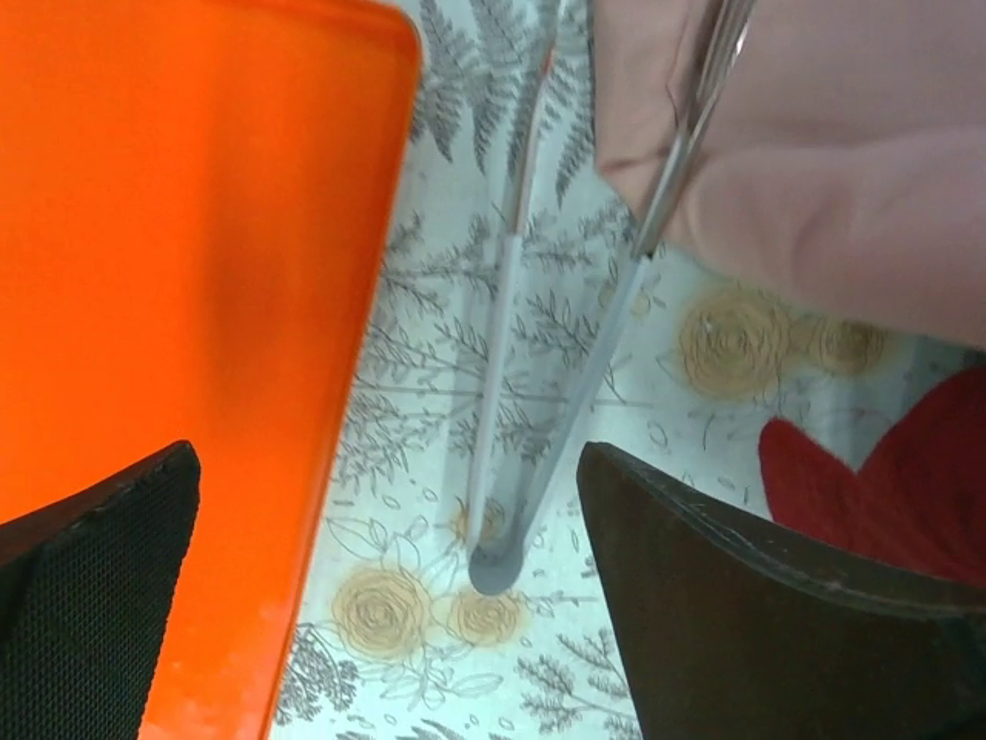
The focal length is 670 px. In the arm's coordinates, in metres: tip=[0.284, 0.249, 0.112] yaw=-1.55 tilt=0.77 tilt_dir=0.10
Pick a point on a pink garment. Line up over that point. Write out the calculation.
Pink garment: at (925, 122)
Where the gripper would land: (417, 394)
Offset right in the image ≈ 0.176 m
Offset up in the image ≈ 0.095 m
Image right, in the arm's axes = (cos(yaw), sin(yaw)) = (cos(-1.55), sin(-1.55)) = (0.021, -1.000)
Image up, in the arm's axes = (-sin(yaw), cos(yaw)) = (1.000, 0.021)
Move = offset right × image right + offset up × image up = 0.176 × (0.021, -1.000) + 0.095 × (1.000, 0.021) = (0.099, -0.174) m
Target = tip + move = (0.284, 0.249) + (0.099, -0.174) = (0.383, 0.075) m
Length of the move = √(0.099² + (-0.174)²) = 0.200 m
Lined up before moving (within 0.02 m)? 0.200 ≥ 0.02, so no
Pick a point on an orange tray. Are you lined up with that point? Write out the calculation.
Orange tray: at (127, 154)
Where the gripper would land: (417, 394)
Offset right in the image ≈ -0.109 m
Offset up in the image ≈ 0.093 m
Image right, in the arm's axes = (cos(yaw), sin(yaw)) = (cos(-1.55), sin(-1.55)) = (0.021, -1.000)
Image up, in the arm's axes = (-sin(yaw), cos(yaw)) = (1.000, 0.021)
Move = offset right × image right + offset up × image up = -0.109 × (0.021, -1.000) + 0.093 × (1.000, 0.021) = (0.091, 0.111) m
Target = tip + move = (0.284, 0.249) + (0.091, 0.111) = (0.375, 0.360) m
Length of the move = √(0.091² + 0.111²) = 0.144 m
Lined up (within 0.02 m)? 0.144 ≥ 0.02, so no
